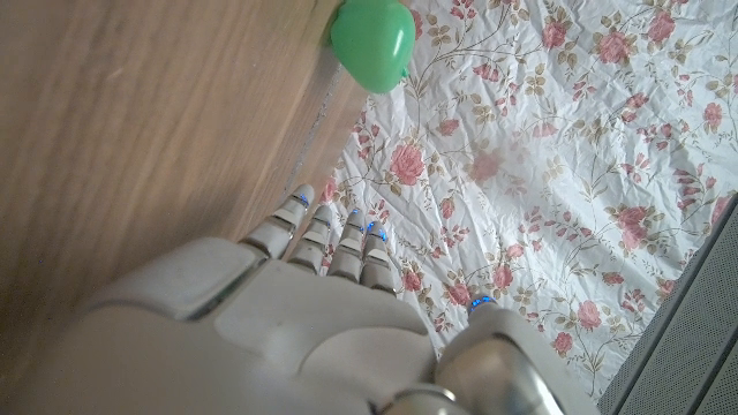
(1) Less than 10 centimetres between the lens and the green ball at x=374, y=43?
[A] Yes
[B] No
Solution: B
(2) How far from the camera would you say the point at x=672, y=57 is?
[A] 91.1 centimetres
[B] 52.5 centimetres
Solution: B
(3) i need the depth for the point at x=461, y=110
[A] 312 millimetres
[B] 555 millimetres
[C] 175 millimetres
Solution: B
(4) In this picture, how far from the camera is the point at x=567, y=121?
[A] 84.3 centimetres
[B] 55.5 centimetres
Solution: B
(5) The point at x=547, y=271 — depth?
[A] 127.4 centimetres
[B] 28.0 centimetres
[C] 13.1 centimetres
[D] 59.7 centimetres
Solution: D
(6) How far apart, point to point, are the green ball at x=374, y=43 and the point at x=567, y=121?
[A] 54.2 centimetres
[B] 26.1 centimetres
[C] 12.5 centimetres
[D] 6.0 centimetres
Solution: A
